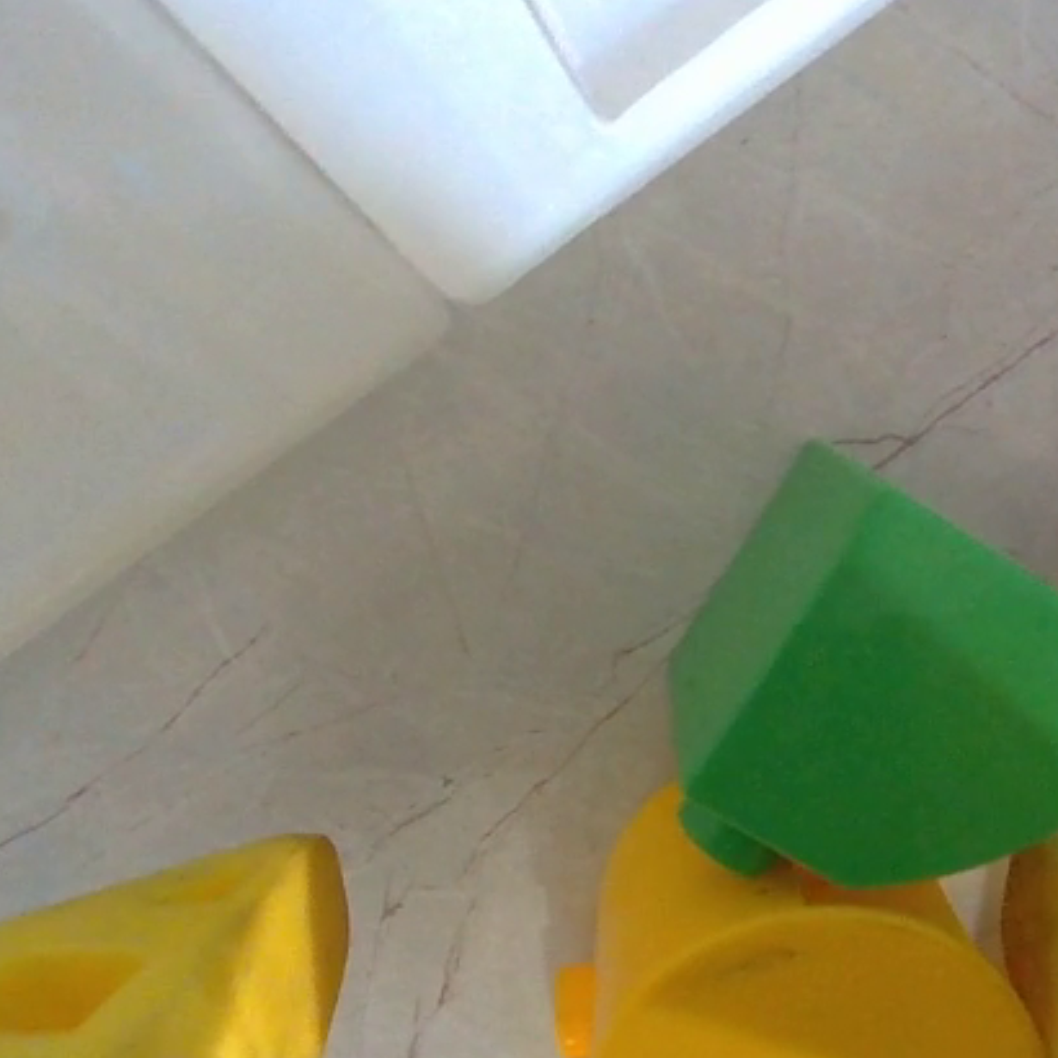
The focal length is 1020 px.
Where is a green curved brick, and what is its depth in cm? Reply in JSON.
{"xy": [912, 710], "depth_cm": 7.7}
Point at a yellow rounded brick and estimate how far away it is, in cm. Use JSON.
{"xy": [796, 997], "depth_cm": 8.1}
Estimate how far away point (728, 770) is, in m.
0.078
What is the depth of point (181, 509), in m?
0.074
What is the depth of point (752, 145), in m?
0.099
